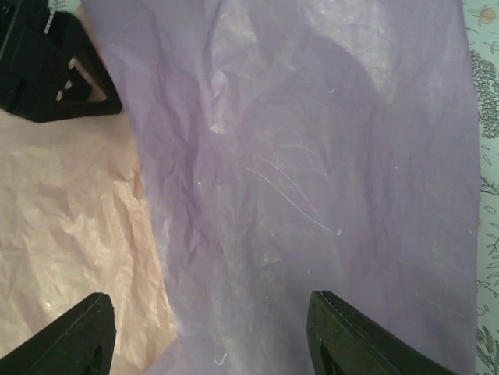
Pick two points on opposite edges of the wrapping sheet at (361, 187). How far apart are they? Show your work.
True size ≈ 23.7 cm
Edges: (145, 187), (479, 187)
Size in the image = 479 - 145 = 334 px
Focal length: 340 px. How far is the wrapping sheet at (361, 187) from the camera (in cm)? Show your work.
Distance from the camera = focal length · true size / size in the image = 340 · 23.7 / 334 = 24.1 cm
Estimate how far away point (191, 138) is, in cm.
25.5
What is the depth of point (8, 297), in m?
0.234
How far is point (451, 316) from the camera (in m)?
0.209
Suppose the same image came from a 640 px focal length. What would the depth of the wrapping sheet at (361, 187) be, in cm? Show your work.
Distance from the camera = focal length · true size / size in the image = 640 · 23.7 / 334 = 45.4 cm
